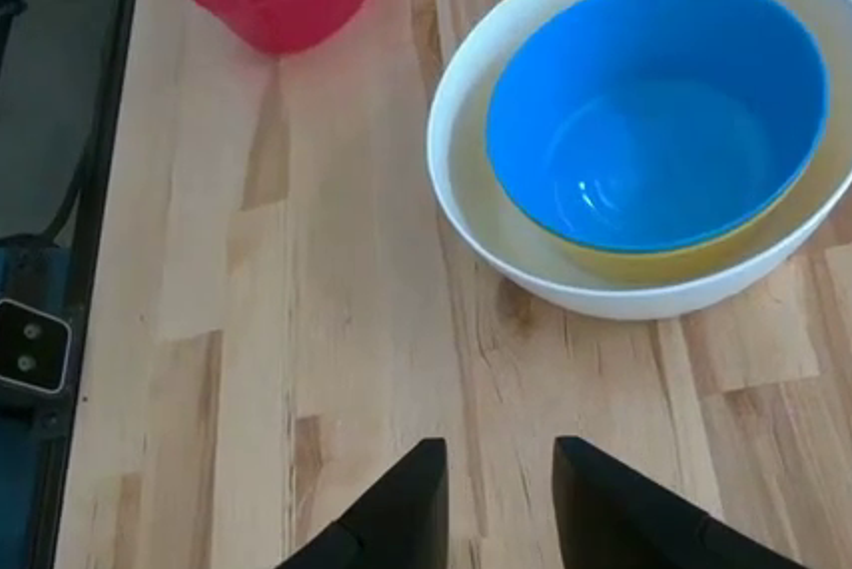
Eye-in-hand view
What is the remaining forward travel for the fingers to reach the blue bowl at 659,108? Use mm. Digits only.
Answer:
199
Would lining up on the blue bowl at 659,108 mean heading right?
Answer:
Yes
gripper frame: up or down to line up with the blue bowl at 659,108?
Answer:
up
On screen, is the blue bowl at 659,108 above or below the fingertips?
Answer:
Above
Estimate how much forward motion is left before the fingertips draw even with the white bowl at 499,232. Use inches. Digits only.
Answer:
5.8
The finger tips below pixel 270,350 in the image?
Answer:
Yes
